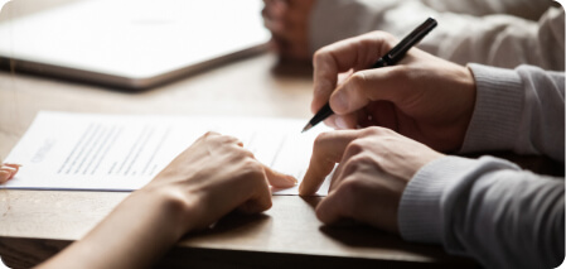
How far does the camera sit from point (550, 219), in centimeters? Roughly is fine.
71 centimeters
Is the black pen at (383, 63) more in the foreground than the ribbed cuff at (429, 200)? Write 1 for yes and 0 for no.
0
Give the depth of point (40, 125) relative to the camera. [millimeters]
961 millimeters
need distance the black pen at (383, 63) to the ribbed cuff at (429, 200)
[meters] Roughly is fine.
0.21 meters
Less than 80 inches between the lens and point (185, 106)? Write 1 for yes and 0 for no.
1
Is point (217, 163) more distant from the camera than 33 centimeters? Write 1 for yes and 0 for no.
1
